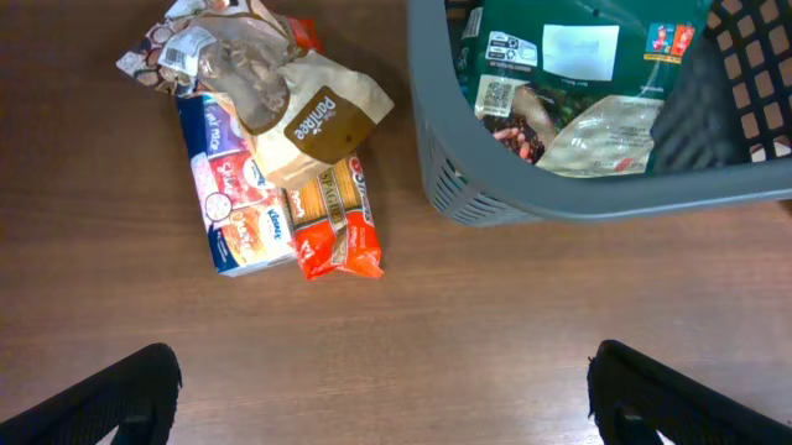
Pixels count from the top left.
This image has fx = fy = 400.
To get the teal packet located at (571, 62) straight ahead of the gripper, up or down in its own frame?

You'd move up.

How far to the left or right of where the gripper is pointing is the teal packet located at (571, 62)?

Maybe 5.8 in to the right.

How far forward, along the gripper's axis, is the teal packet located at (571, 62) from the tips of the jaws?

The teal packet located at (571, 62): 11.6 in.

